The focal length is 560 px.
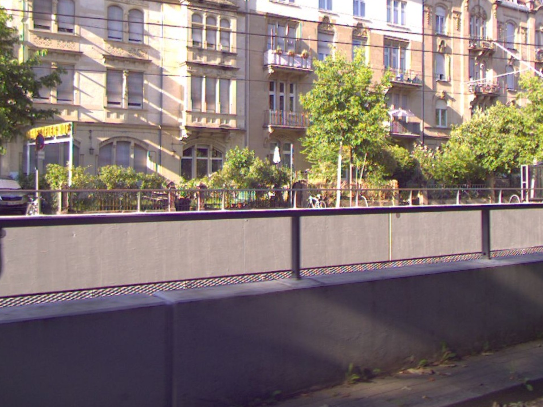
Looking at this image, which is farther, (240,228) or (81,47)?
(81,47)

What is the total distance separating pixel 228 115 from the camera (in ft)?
109

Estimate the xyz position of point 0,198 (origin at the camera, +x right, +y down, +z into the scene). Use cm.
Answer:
(-1118, -16, 2246)

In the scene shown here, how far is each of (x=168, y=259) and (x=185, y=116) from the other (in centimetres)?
2091

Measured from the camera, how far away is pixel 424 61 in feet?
146

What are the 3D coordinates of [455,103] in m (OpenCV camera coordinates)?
(14.79, -7.85, 46.55)

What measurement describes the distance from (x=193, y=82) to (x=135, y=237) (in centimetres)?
2209

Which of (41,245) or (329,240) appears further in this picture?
(329,240)

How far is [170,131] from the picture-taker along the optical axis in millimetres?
31963

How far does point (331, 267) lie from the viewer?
1421cm

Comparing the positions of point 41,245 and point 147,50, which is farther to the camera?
point 147,50

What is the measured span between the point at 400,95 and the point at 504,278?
131 ft

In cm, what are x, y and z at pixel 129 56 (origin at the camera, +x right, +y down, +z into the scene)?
(-792, -782, 3036)

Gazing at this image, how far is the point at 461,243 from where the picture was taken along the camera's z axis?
677 inches

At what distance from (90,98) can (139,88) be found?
2.94 meters

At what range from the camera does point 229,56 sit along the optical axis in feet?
109

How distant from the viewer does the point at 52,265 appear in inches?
408

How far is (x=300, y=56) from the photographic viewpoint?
118 ft

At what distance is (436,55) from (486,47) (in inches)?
235

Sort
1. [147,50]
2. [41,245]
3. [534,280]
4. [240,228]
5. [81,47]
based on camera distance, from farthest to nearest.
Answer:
[147,50] > [81,47] > [240,228] > [41,245] > [534,280]

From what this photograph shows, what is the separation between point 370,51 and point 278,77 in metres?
8.42

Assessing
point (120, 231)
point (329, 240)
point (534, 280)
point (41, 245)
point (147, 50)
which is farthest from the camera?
point (147, 50)

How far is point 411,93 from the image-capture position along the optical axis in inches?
1716
